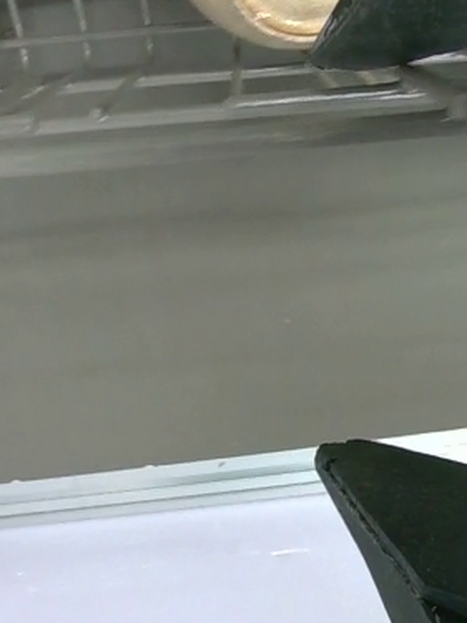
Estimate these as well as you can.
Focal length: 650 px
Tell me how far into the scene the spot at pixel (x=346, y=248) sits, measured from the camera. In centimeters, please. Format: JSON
{"estimate_cm": 36.6}

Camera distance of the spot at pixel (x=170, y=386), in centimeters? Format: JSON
{"estimate_cm": 41.4}

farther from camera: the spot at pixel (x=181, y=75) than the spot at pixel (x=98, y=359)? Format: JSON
{"estimate": false}

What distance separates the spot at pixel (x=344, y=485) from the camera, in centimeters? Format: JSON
{"estimate_cm": 12.4}

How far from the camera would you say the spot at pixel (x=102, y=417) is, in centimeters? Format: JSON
{"estimate_cm": 42.8}

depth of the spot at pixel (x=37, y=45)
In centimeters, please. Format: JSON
{"estimate_cm": 31.7}

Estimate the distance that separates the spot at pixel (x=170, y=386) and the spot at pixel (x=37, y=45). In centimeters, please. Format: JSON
{"estimate_cm": 21.2}

